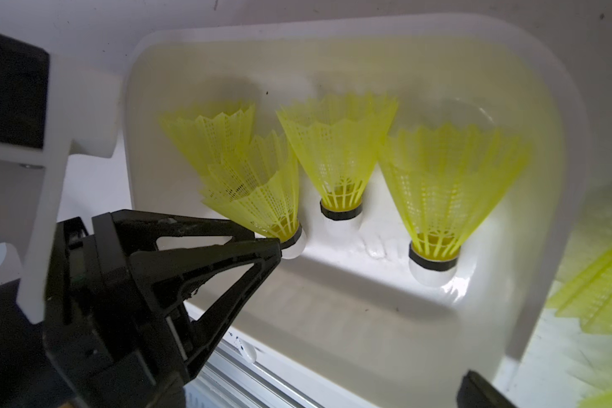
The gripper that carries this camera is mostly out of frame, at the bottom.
In tool coordinates, the vertical delta from the gripper's pointing axis to the white storage box at pixel column 568, row 151 is 68 millimeters up.
The z-distance from the camera to the white storage box at pixel column 568, row 151 is 87 millimeters.
To be in line with the white storage box at pixel column 568, row 151, the fingertips should slide 77 millimeters right.
